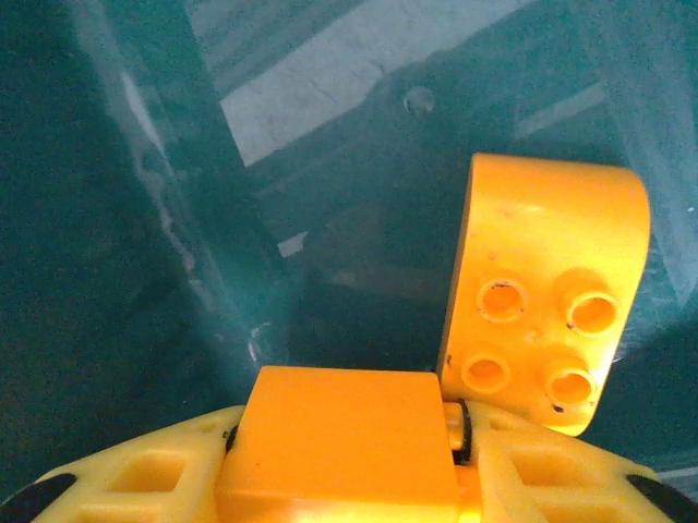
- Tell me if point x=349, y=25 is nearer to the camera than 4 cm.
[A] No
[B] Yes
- A
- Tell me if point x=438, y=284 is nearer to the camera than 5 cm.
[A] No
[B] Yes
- A
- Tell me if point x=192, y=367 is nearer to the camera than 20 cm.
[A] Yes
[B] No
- A
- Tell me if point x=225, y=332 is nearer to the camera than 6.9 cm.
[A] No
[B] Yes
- A
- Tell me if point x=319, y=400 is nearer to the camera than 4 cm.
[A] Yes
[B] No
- B
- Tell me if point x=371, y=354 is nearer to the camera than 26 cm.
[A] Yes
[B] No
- A
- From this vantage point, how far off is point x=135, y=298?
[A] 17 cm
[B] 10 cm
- B
